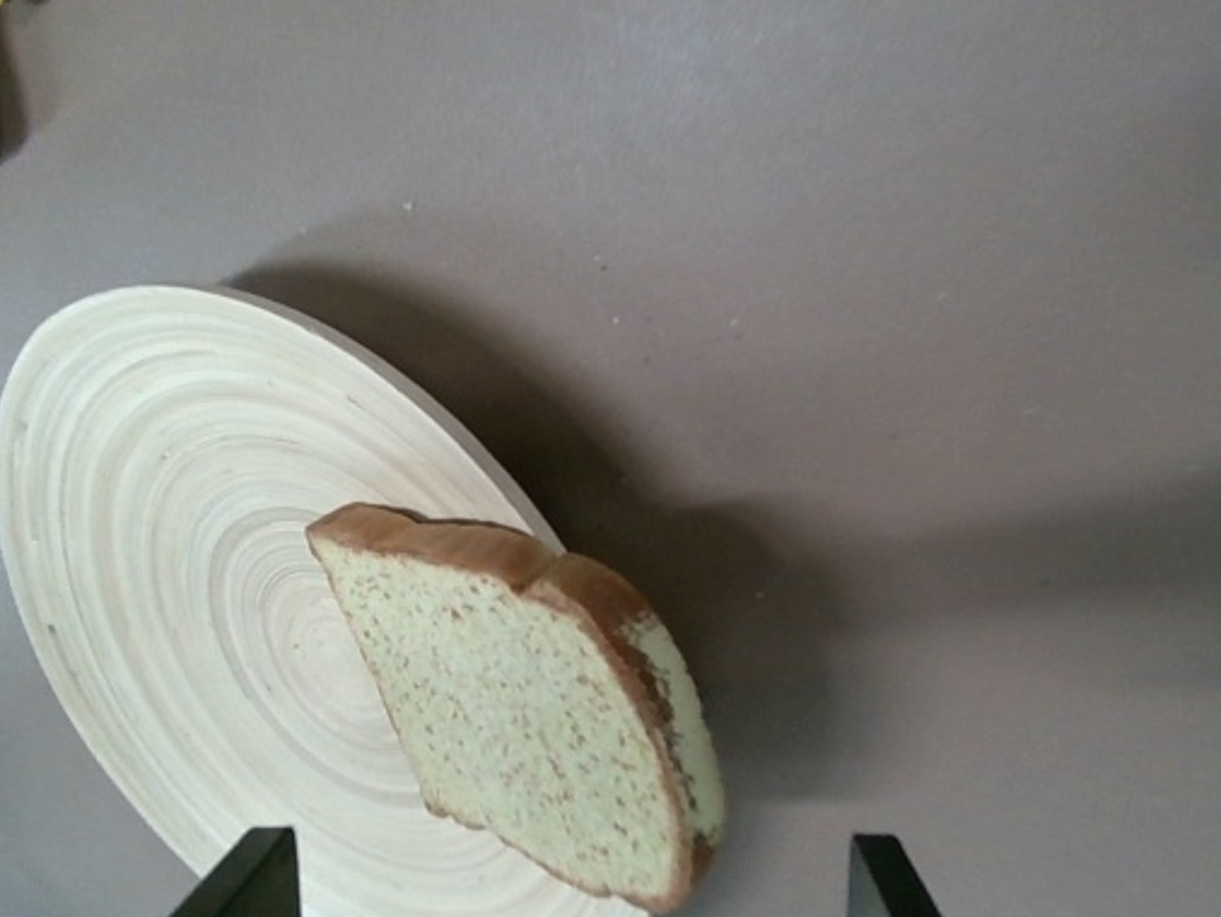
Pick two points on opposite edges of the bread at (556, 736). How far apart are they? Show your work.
Actual size ≈ 11.6 cm
Opposite edges: (459, 520), (632, 903)
Size in the image = sqrt((632 - 459)^2 + (903 - 520)^2) = 420 px
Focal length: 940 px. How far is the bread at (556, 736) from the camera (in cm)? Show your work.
Depth = focal length * actual size / size in the image = 940 * 11.6 / 420 = 26.0 cm
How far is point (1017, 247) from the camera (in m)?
0.202
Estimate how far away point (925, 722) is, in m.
0.262
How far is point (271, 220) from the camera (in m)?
0.299
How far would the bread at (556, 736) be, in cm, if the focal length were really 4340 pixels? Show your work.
Depth = focal length * actual size / size in the image = 4340 * 11.6 / 420 = 119.9 cm
